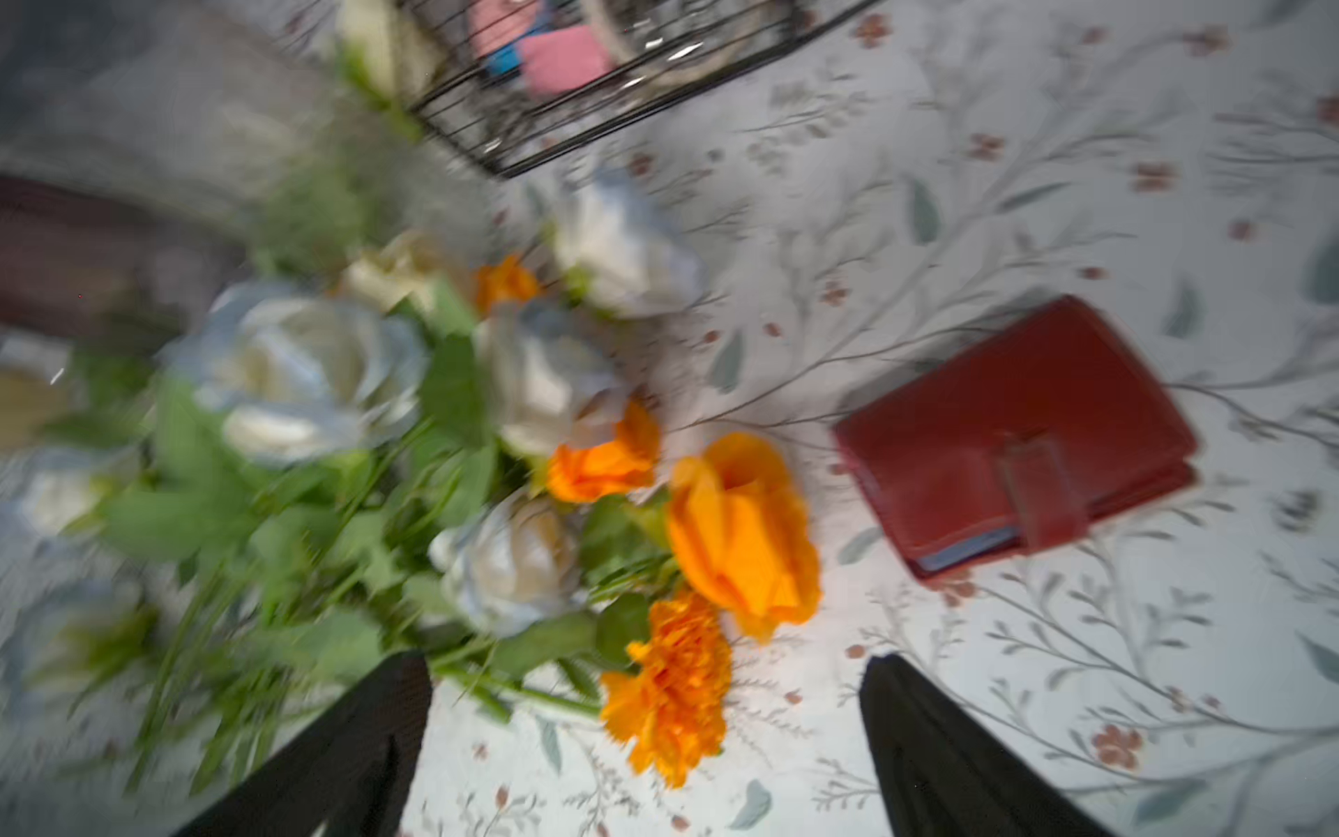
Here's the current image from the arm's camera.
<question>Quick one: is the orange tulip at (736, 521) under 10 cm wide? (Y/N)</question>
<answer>Y</answer>
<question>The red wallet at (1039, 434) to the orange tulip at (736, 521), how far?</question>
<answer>12.3 cm</answer>
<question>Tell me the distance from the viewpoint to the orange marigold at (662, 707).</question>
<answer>20.0 cm</answer>
